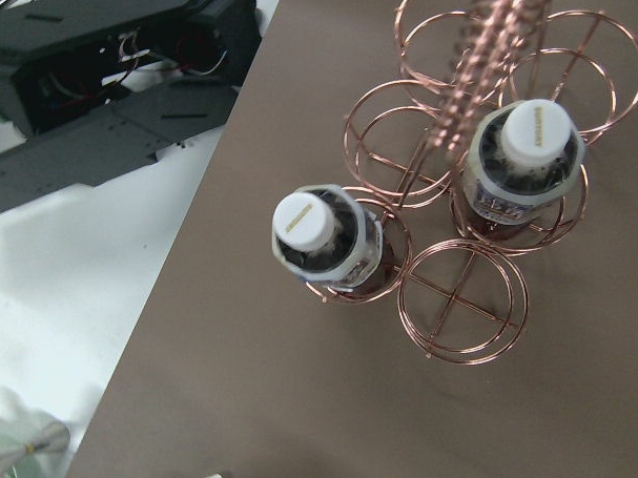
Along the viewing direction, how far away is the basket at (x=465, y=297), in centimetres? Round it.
Its depth is about 47cm.
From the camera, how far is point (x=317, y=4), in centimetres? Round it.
Depth: 56cm.
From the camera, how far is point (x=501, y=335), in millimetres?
Around 464mm.
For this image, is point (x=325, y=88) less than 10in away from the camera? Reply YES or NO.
NO
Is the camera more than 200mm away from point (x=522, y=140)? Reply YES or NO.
YES
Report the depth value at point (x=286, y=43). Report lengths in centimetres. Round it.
55cm, roughly.
